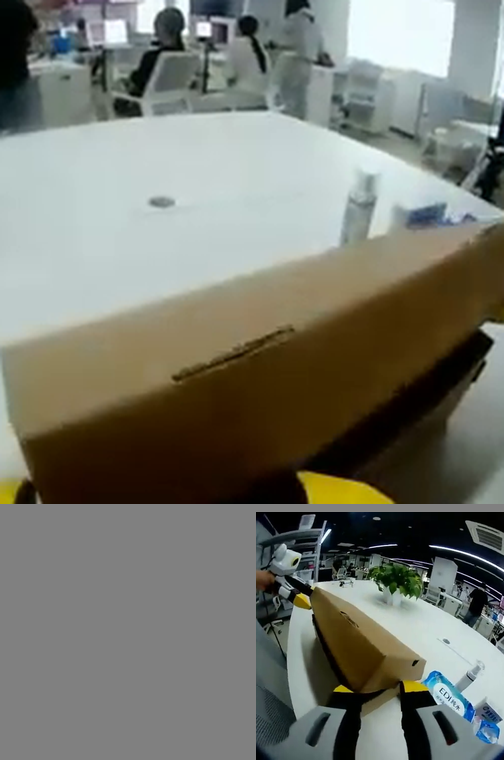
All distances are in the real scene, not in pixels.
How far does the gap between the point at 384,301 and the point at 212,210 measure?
0.488 m

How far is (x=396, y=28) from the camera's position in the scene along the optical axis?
4.820m

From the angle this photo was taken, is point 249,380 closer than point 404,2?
Yes

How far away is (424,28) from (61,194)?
5.444m

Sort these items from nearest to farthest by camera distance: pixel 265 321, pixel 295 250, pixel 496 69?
pixel 265 321, pixel 295 250, pixel 496 69

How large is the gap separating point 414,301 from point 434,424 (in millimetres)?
220

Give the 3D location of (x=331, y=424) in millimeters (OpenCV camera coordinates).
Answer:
(26, 51, 121)

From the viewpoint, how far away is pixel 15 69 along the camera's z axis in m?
2.276

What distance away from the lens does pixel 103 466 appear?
0.082 metres

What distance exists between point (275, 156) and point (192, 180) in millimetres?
252

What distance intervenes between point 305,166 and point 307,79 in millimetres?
3429

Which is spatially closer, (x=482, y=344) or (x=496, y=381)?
(x=482, y=344)

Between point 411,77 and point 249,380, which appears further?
point 411,77

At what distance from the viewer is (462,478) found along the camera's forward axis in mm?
266

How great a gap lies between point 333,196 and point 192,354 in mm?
654

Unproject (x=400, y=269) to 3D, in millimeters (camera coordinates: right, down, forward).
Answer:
(60, 6, 165)

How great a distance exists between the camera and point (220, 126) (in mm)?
1111

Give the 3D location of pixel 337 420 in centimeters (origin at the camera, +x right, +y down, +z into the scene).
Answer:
(2.8, 5.0, 12.3)

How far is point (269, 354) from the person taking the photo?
10.9cm

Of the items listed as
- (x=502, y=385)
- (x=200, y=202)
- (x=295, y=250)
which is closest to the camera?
(x=502, y=385)

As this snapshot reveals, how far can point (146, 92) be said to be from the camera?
252.3cm

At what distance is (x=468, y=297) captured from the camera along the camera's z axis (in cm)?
18.3

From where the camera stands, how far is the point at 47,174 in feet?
2.280
